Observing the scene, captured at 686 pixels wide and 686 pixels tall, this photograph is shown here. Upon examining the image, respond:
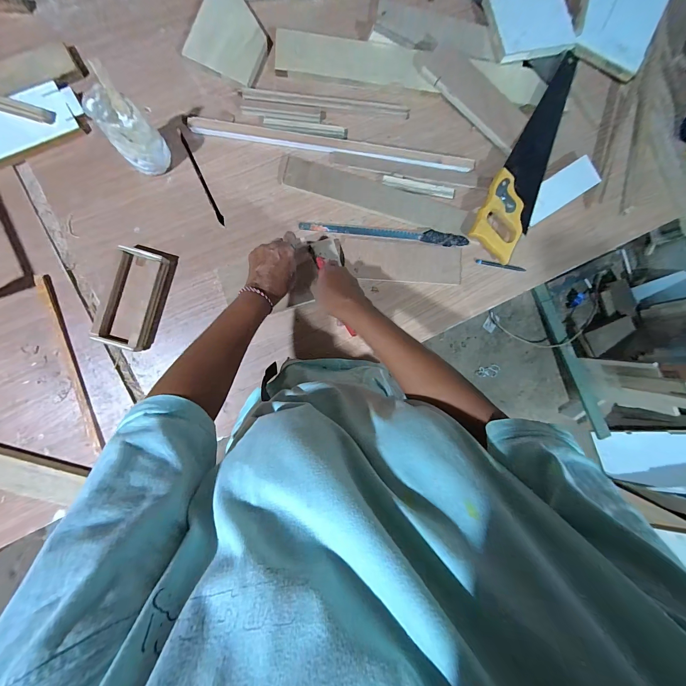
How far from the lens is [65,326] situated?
0.480 metres

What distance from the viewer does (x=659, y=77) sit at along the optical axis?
597 mm

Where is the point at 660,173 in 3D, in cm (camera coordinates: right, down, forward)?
(67.0, -35.7, 61.9)

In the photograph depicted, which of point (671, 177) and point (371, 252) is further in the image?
point (671, 177)

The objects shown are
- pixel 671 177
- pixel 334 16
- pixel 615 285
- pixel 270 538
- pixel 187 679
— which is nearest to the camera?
pixel 187 679

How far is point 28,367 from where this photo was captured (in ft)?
1.542

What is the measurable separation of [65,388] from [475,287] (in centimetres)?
74.2

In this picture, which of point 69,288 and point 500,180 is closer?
point 69,288

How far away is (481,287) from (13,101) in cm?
82.3

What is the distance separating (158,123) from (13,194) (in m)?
0.255

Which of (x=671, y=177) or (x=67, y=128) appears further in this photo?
(x=671, y=177)

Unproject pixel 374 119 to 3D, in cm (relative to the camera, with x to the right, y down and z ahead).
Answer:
(5.8, -40.7, 53.4)

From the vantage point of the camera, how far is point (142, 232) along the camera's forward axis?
1.643ft

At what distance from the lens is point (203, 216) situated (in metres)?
0.511

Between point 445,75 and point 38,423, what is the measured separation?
909 mm

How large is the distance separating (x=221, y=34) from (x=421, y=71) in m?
0.344

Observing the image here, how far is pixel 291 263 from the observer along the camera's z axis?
0.413 meters

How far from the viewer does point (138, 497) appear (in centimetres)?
19.4

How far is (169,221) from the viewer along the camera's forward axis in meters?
0.504

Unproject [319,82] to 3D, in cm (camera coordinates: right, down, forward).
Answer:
(-4.1, -46.7, 52.7)

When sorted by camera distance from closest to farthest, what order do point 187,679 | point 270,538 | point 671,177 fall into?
1. point 187,679
2. point 270,538
3. point 671,177

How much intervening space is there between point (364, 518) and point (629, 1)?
1003 mm

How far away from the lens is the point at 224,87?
0.503 m
